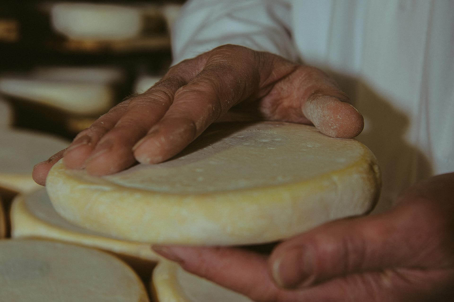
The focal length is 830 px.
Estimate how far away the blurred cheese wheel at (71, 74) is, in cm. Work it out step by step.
Opposite edges: (31, 74), (124, 75)
True size ≈ 14.2 cm
Size in pixels = √((124 - 31)² + (75 - 74)²) = 93 px
Distance from the camera = focal length · true size / size in pixels = 830 · 14.2 / 93 = 126.7 cm
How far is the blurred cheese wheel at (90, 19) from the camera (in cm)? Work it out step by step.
Opposite edges: (51, 20), (142, 23)
True size ≈ 13.0 cm
Size in pixels = √((142 - 51)² + (23 - 20)²) = 91 px
Distance from the camera = focal length · true size / size in pixels = 830 · 13.0 / 91 = 118.6 cm
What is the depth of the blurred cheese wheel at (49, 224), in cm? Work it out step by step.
Opposite edges: (11, 230), (159, 257)
True size ≈ 9.6 cm
Size in pixels = √((159 - 11)² + (257 - 230)²) = 150 px
Distance from the camera = focal length · true size / size in pixels = 830 · 9.6 / 150 = 53.1 cm
